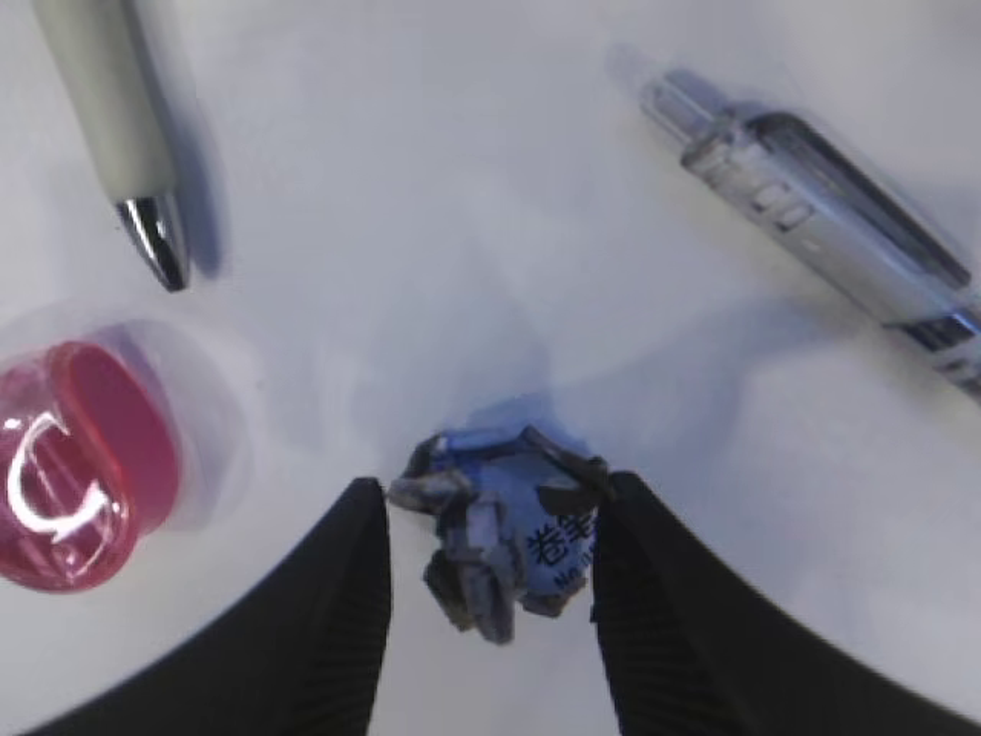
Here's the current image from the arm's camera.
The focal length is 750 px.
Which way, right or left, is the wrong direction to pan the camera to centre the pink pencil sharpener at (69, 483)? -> Right
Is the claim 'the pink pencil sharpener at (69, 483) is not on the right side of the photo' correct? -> Yes
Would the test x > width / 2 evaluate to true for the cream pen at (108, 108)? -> No
